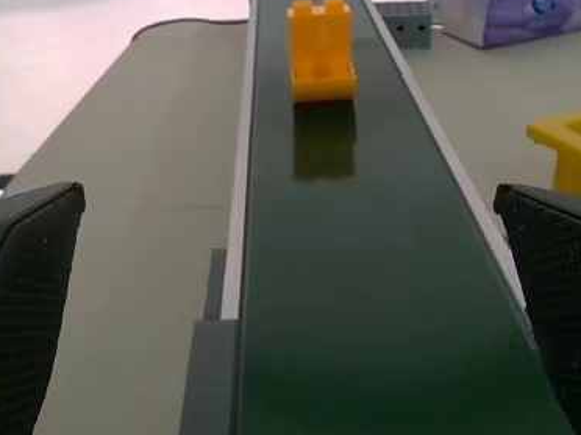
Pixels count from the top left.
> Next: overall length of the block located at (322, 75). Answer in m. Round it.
0.05 metres
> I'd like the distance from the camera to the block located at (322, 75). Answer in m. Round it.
0.31 metres
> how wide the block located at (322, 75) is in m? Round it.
0.03 metres
